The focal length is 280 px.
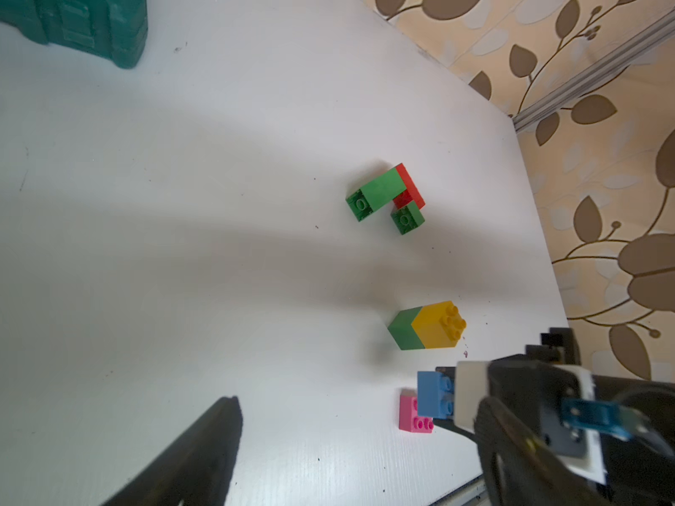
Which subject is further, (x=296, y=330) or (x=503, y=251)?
(x=503, y=251)

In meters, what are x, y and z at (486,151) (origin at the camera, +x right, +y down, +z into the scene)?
(0.335, -0.213, 0.605)

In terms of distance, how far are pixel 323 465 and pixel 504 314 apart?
1.242 ft

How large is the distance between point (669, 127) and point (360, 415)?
0.83m

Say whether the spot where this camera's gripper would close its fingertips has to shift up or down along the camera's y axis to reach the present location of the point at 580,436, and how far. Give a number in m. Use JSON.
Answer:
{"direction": "down", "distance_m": 0.022}

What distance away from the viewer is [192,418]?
0.687 ft

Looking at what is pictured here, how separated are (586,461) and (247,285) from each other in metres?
0.24

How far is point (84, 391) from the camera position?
186mm

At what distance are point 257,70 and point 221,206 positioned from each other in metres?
0.17

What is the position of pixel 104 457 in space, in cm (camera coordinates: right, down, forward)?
(-14.1, 11.7, 18.3)

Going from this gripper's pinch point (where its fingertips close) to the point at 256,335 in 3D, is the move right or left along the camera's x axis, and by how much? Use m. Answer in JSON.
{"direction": "left", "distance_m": 0.076}

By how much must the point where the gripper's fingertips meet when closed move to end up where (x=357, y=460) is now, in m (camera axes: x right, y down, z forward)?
(0.011, 0.131, 0.167)

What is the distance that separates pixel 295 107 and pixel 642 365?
810 millimetres

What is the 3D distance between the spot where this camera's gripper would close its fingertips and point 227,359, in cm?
16.8

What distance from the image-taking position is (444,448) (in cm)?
31.8

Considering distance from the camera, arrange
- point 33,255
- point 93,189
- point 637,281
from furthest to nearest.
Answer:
point 637,281
point 93,189
point 33,255

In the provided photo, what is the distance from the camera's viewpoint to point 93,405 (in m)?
0.19

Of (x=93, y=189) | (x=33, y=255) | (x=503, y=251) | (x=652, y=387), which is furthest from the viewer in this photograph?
(x=503, y=251)

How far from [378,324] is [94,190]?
0.27 metres

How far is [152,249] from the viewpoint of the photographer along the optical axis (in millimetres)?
226

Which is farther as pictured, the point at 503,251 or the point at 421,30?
the point at 421,30

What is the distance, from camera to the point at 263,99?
0.32m

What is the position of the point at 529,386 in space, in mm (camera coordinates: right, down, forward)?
(86, 56, 119)

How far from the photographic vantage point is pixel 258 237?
0.27 metres

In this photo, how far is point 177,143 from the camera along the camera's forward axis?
0.849ft

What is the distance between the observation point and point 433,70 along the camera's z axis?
0.57 meters

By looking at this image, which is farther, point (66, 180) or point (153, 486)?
point (66, 180)
